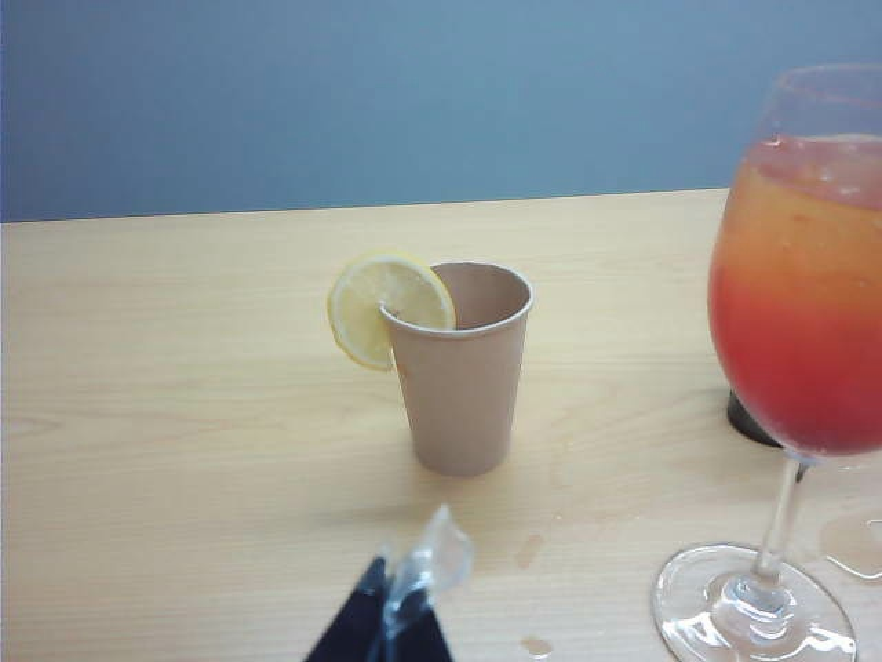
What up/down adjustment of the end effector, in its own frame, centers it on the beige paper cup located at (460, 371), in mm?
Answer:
72 down
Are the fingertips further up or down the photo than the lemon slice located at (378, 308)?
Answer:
down
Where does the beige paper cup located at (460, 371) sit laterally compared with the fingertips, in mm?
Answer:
11 right
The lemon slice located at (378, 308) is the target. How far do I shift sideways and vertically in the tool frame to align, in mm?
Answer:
27 left, then 52 down
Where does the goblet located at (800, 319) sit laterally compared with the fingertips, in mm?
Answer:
92 right
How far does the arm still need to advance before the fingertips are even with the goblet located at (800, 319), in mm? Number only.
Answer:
70
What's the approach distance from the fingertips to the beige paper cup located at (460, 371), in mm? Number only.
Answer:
173
